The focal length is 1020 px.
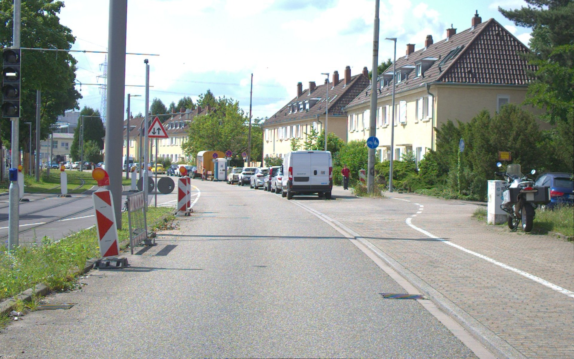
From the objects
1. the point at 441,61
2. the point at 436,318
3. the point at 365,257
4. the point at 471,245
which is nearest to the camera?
the point at 436,318

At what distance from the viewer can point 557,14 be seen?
176ft

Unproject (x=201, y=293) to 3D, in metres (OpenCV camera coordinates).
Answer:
(-1.01, 1.40, 12.29)

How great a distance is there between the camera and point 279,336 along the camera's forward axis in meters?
9.09

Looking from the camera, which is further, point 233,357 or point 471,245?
point 471,245

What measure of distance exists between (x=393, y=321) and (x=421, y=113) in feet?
176

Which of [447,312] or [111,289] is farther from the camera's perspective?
[111,289]

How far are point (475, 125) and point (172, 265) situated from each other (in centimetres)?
3670

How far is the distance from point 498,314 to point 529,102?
49.3 meters

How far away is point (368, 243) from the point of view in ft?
66.3

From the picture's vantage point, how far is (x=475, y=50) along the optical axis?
58.7 m

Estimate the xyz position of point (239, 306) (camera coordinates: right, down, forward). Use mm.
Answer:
(-489, 1405, 11074)

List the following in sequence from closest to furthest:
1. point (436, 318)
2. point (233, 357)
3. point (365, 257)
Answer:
point (233, 357) < point (436, 318) < point (365, 257)

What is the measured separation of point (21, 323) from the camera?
1022cm

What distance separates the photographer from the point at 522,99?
58.0 meters

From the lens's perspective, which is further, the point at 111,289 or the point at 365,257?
the point at 365,257

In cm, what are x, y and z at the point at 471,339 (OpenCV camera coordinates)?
(168, 146, 918)

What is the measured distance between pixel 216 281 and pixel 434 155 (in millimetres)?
42767

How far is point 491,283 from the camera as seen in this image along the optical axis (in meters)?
13.3

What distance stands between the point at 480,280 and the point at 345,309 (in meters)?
3.29

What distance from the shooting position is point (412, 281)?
13.7 metres

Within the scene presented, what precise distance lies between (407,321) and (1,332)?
3877 millimetres

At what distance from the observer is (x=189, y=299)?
11.7 m
